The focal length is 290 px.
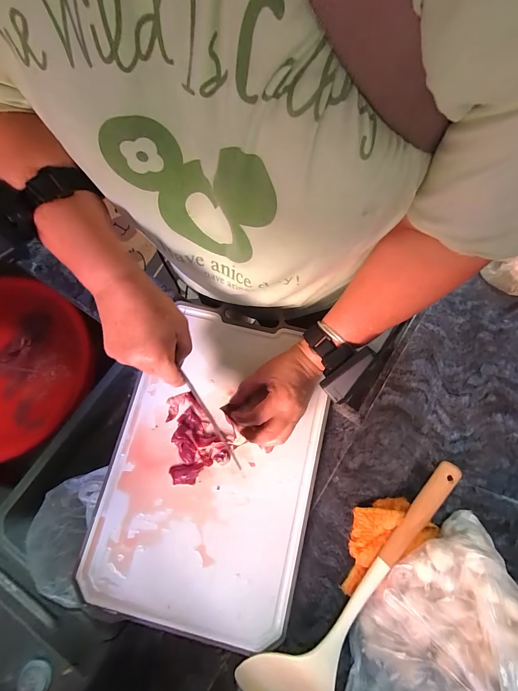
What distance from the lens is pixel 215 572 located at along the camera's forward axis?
350 mm

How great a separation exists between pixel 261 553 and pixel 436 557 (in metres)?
0.192

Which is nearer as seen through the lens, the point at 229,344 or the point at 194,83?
the point at 194,83

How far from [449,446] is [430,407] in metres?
0.055

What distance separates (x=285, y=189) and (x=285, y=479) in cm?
33.5

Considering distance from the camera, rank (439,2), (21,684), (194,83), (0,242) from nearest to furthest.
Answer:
(439,2) < (194,83) < (0,242) < (21,684)

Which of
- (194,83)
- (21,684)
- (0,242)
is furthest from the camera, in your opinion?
(21,684)

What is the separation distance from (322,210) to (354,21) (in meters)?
0.077

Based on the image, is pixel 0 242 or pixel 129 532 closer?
pixel 0 242

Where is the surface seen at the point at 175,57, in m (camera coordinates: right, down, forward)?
(-0.046, -0.158, 0.160)

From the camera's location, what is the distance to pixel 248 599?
344mm

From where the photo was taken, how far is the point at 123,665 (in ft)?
1.136

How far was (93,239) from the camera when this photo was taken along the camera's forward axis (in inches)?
10.02

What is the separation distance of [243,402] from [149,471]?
153 mm

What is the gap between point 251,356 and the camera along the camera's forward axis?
414 millimetres

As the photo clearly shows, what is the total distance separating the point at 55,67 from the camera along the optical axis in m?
0.172

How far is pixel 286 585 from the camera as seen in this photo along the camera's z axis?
34.5 cm

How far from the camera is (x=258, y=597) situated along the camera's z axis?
344 millimetres

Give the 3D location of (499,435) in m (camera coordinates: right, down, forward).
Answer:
(0.332, 0.124, 0.401)

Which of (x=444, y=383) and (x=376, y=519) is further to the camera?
(x=444, y=383)

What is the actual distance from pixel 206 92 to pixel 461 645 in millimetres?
496

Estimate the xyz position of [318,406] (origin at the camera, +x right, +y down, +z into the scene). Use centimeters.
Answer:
(8.1, 8.3, 39.5)

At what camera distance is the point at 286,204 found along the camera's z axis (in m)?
0.178
